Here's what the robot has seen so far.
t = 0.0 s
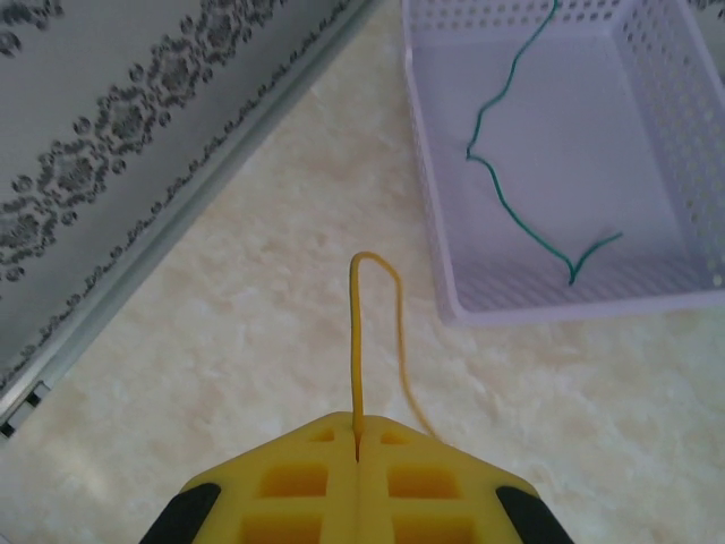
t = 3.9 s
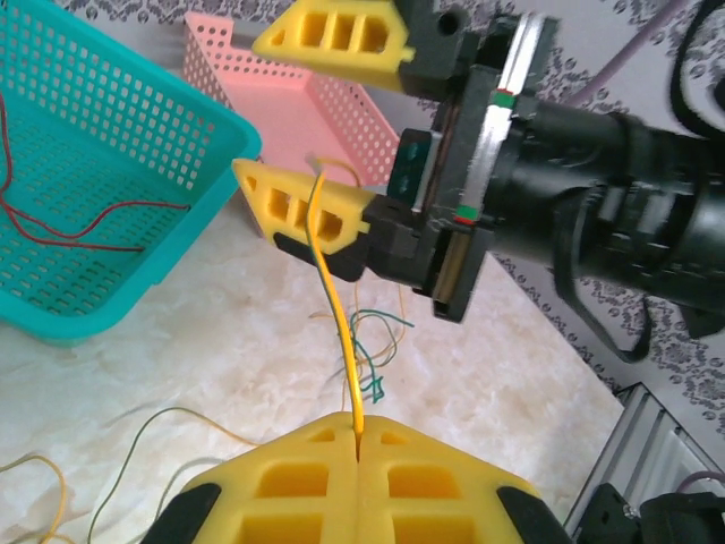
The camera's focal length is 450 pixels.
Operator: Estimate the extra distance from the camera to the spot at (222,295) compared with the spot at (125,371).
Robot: 0.077 m
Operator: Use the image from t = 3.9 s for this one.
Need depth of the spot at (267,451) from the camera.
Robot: 0.075 m
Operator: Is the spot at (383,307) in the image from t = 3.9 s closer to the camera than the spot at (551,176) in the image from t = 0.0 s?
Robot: nope
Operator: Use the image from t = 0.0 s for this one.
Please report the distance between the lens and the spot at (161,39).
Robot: 0.350 m
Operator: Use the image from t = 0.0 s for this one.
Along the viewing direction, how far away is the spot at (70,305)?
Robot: 0.426 m
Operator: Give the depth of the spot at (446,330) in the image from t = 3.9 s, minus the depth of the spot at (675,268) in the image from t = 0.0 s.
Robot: 0.135 m
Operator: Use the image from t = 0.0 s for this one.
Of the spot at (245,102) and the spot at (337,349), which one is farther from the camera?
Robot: the spot at (245,102)
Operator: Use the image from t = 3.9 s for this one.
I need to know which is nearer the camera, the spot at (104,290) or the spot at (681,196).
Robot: the spot at (681,196)
